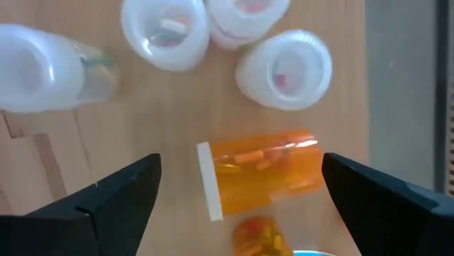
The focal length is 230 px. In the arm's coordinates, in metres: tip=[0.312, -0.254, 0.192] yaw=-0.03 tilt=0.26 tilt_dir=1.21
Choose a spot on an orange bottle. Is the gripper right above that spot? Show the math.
Orange bottle: at (259, 241)
Spot straight below the gripper: (237, 149)
Gap right in the picture ~ 0.017 m
Gap up in the picture ~ -0.068 m
Picture right, in the arm's axes = (cos(yaw), sin(yaw)) = (cos(-0.03), sin(-0.03)) = (1.000, -0.030)
Picture up, in the arm's axes = (-sin(yaw), cos(yaw)) = (0.030, 1.000)
Move = gap right * picture right + gap up * picture up = 0.017 * (1.000, -0.030) + (-0.068) * (0.030, 1.000) = (0.015, -0.069) m
New position = tip + move = (0.312, -0.254) + (0.015, -0.069) = (0.327, -0.323) m
Distance to move = sqrt(0.015**2 + (-0.069)**2) = 0.071 m
Lined up (within 0.02 m)? 0.071 >= 0.02, so no
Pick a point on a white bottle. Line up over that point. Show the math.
White bottle: at (164, 24)
Spot straight below the gripper: (237, 149)
Gap right in the picture ~ -0.036 m
Gap up in the picture ~ 0.062 m
Picture right, in the arm's axes = (cos(yaw), sin(yaw)) = (cos(-0.03), sin(-0.03)) = (1.000, -0.030)
Picture up, in the arm's axes = (-sin(yaw), cos(yaw)) = (0.030, 1.000)
Move = gap right * picture right + gap up * picture up = -0.036 * (1.000, -0.030) + 0.062 * (0.030, 1.000) = (-0.034, 0.063) m
New position = tip + move = (0.312, -0.254) + (-0.034, 0.063) = (0.278, -0.191) m
Distance to move = sqrt((-0.034)**2 + 0.063**2) = 0.072 m
Lined up already (within 0.02 m)? 0.072 >= 0.02, so no
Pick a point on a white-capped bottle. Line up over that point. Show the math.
White-capped bottle: at (59, 75)
Spot straight below the gripper: (237, 149)
Gap right in the picture ~ -0.076 m
Gap up in the picture ~ 0.042 m
Picture right, in the arm's axes = (cos(yaw), sin(yaw)) = (cos(-0.03), sin(-0.03)) = (1.000, -0.030)
Picture up, in the arm's axes = (-sin(yaw), cos(yaw)) = (0.030, 1.000)
Move = gap right * picture right + gap up * picture up = -0.076 * (1.000, -0.030) + 0.042 * (0.030, 1.000) = (-0.075, 0.044) m
New position = tip + move = (0.312, -0.254) + (-0.075, 0.044) = (0.237, -0.210) m
Distance to move = sqrt((-0.075)**2 + 0.044**2) = 0.087 m
Lined up already (within 0.02 m)? 0.087 >= 0.02, so no
